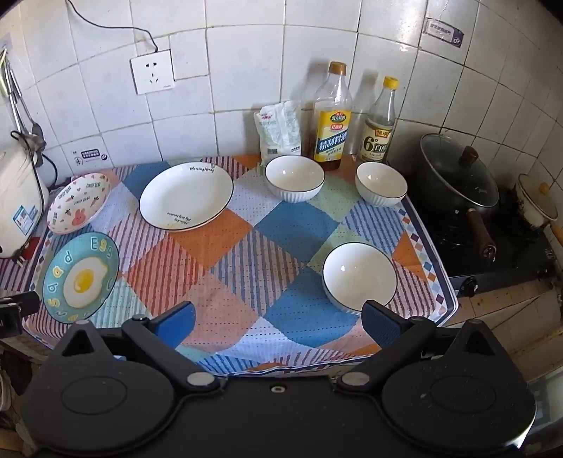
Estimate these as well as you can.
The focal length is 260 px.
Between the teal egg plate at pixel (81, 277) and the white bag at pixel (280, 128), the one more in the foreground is the teal egg plate.
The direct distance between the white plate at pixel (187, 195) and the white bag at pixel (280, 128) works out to 0.26 meters.
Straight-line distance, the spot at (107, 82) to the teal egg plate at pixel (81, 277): 0.43 meters.
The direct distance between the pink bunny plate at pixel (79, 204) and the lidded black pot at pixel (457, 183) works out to 0.92 meters.
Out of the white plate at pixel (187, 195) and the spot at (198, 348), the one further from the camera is the white plate at pixel (187, 195).
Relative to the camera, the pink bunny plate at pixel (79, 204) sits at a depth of 0.52 meters.
